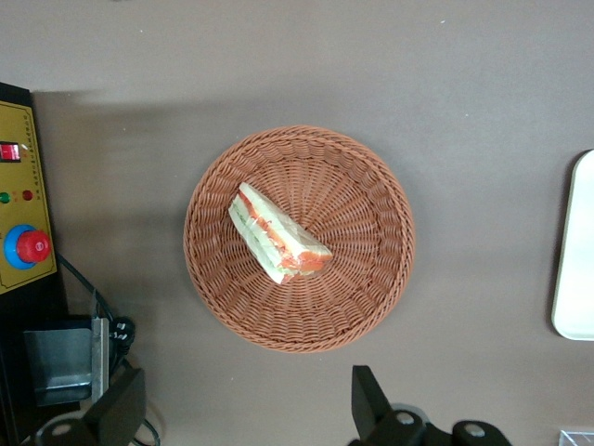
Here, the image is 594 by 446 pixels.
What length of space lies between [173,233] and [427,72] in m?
0.411

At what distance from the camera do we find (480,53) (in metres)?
0.461

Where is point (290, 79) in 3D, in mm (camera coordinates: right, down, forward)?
(-12, -198, 480)

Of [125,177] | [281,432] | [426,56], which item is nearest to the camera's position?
[426,56]

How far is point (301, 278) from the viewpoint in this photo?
1.669 ft

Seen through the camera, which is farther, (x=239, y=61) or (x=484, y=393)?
(x=484, y=393)

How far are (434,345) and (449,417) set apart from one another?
0.391ft

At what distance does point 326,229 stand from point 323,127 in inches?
5.41

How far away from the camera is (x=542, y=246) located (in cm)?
49.3

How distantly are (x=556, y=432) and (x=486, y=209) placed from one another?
13.88 inches

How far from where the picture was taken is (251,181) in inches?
19.10

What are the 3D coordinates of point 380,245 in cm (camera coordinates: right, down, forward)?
(11.0, 2.4, 48.6)

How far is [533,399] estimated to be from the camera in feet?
1.727

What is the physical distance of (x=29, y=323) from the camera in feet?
1.493

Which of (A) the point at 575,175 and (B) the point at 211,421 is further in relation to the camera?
(B) the point at 211,421

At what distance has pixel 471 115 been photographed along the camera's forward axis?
473mm

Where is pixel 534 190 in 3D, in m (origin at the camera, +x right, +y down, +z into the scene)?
(0.317, -0.051, 0.483)

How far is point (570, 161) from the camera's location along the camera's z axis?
47.4 cm

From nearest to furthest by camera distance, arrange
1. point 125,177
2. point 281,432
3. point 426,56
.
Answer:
point 426,56
point 125,177
point 281,432

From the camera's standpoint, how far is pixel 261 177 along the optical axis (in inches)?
19.09

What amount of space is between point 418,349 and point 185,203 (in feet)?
1.305

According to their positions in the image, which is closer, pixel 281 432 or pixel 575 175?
pixel 575 175

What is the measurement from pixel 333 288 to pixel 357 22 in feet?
1.161
